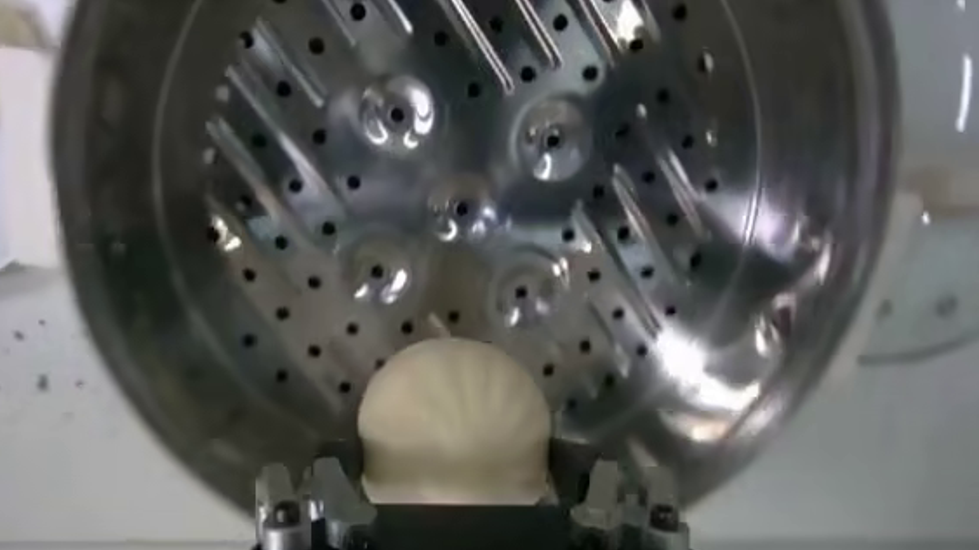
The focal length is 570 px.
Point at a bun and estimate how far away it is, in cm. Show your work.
Pixel: (451, 420)
Edges: (357, 421), (550, 421)
Size in the image = 550 − 357 = 193 px
Real size ≈ 7.8 cm
Distance = focal length × real size / size in the image = 570 × 7.8 / 193 = 23.0 cm
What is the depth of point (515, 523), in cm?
15.7
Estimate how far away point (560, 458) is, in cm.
22.2
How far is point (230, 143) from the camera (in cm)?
25.8
